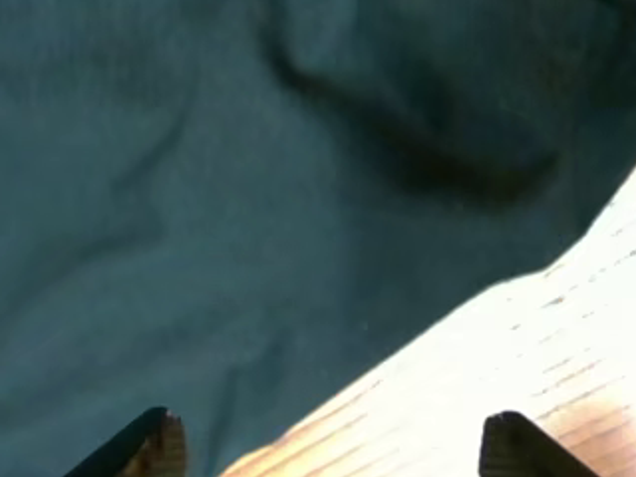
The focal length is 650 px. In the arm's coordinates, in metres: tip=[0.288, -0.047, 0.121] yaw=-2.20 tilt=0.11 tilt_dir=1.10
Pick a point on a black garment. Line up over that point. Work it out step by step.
Black garment: pixel (158, 110)
Spot straight below the gripper: (377, 143)
Gap right in the image ≈ -0.074 m
Gap up in the image ≈ 0.008 m
Image right, in the arm's axes = (cos(yaw), sin(yaw)) = (cos(-2.20), sin(-2.20)) = (-0.589, -0.808)
Image up, in the arm's axes = (-sin(yaw), cos(yaw)) = (0.808, -0.589)
Move = gap right × image right + gap up × image up = -0.074 × (-0.589, -0.808) + 0.008 × (0.808, -0.589) = (0.050, 0.055) m
New position = tip + move = (0.288, -0.047) + (0.050, 0.055) = (0.338, 0.008) m
Distance to move = √(0.050² + 0.055²) = 0.074 m
Already lined up (within 0.02 m)? 0.074 ≥ 0.02, so no
